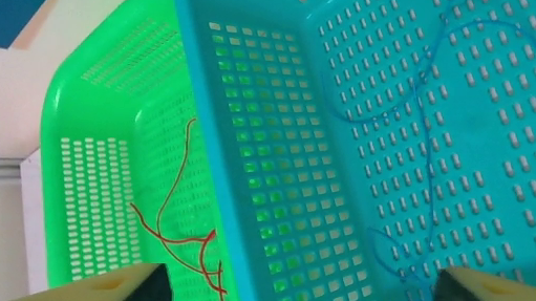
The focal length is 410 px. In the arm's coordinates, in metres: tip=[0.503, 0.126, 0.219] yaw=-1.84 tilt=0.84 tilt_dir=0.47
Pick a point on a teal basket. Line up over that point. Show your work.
Teal basket: at (409, 119)
Where the gripper would land: (495, 222)
Error right in the image: about -0.052 m
Error up in the image: about 0.068 m
Image right, in the arm's axes = (cos(yaw), sin(yaw)) = (cos(-1.84), sin(-1.84)) = (-0.266, -0.964)
Image up, in the arm's axes = (-sin(yaw), cos(yaw)) = (0.964, -0.266)
Move = error right * image right + error up * image up = -0.052 * (-0.266, -0.964) + 0.068 * (0.964, -0.266) = (0.079, 0.032) m
Goal = tip + move = (0.503, 0.126) + (0.079, 0.032) = (0.582, 0.158) m
Distance to move = sqrt(0.079^2 + 0.032^2) = 0.085 m
Lined up before moving (within 0.02 m)? 0.085 >= 0.02, so no
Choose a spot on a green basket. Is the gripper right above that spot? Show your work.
Green basket: at (118, 110)
Where the gripper would land: (495, 222)
Error right in the image: about -0.382 m
Error up in the image: about 0.104 m
Image right, in the arm's axes = (cos(yaw), sin(yaw)) = (cos(-1.84), sin(-1.84)) = (-0.266, -0.964)
Image up, in the arm's axes = (-sin(yaw), cos(yaw)) = (0.964, -0.266)
Move = error right * image right + error up * image up = -0.382 * (-0.266, -0.964) + 0.104 * (0.964, -0.266) = (0.202, 0.341) m
Goal = tip + move = (0.503, 0.126) + (0.202, 0.341) = (0.705, 0.467) m
Distance to move = sqrt(0.202^2 + 0.341^2) = 0.396 m
Lined up (within 0.02 m)? 0.396 >= 0.02, so no
